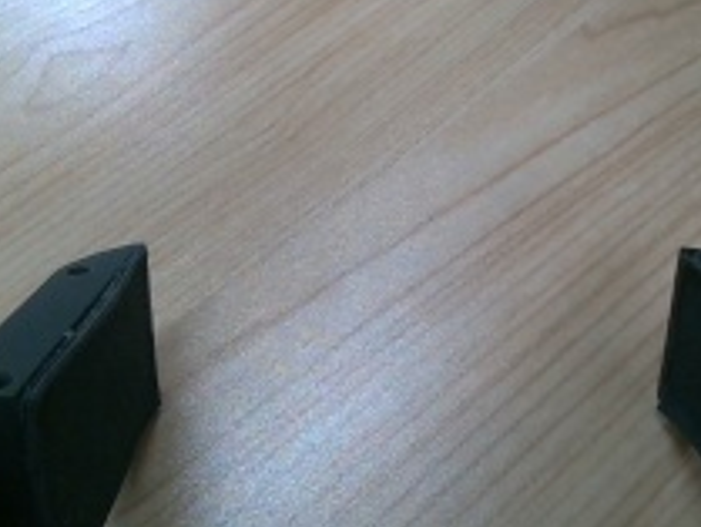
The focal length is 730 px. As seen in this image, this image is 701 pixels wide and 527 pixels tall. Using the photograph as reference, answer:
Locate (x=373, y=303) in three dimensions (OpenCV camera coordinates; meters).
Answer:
(0.004, 0.006, 0.111)

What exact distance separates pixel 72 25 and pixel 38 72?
1.3 centimetres

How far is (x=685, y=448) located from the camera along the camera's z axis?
10.1cm

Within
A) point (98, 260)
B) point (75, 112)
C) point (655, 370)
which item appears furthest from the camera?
point (75, 112)

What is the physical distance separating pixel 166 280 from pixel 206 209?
14 mm

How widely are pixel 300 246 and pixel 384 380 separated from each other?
0.026 m

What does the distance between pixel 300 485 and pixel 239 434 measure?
1.1cm

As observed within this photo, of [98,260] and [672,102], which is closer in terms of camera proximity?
[98,260]

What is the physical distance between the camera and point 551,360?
0.107 meters

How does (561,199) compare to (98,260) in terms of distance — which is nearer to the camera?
(98,260)

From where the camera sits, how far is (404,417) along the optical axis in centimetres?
10.3

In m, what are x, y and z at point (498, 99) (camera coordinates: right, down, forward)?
(0.026, -0.030, 0.131)

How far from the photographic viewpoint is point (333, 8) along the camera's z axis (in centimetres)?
14.1

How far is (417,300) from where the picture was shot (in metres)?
0.112

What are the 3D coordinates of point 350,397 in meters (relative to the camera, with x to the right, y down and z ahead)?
(0.000, 0.019, 0.105)

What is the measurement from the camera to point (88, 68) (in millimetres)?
133

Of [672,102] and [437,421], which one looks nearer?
[437,421]

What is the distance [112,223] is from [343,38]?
56 mm

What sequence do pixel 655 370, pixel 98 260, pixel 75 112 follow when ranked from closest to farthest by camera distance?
pixel 98 260
pixel 655 370
pixel 75 112

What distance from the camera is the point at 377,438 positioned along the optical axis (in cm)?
10.2

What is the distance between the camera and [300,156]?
0.124 m

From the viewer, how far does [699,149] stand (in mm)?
126

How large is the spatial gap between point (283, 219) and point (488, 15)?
0.197 feet
